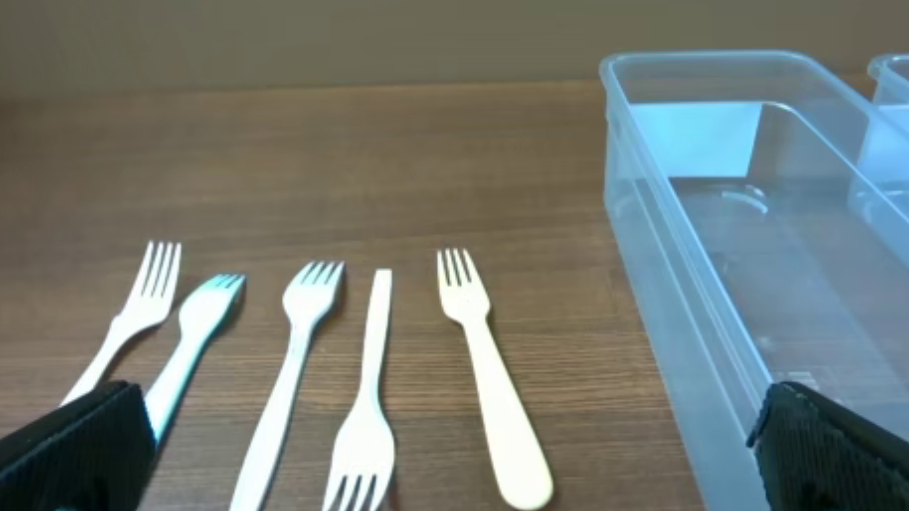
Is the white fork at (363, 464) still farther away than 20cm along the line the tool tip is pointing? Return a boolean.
false
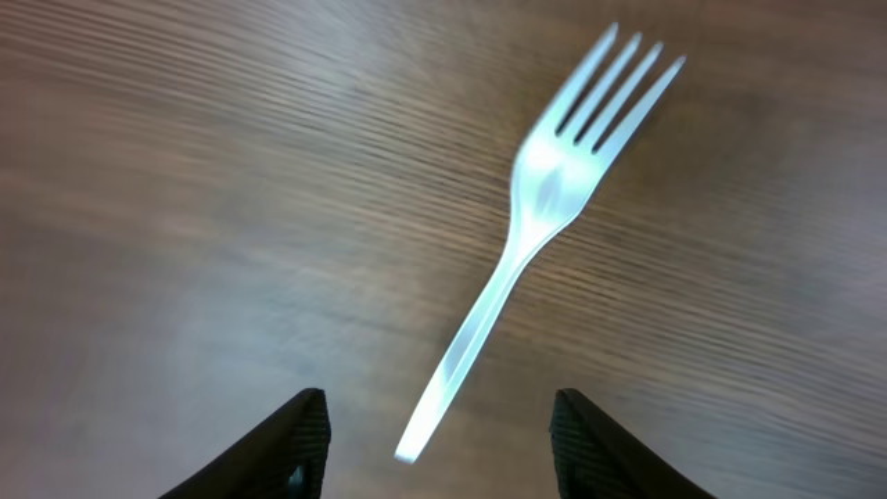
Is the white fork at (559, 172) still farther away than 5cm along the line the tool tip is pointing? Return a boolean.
true
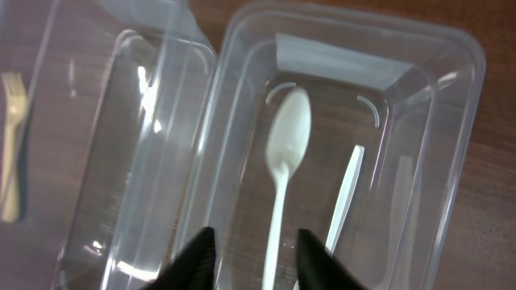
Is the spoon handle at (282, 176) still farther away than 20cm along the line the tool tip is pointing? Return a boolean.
false
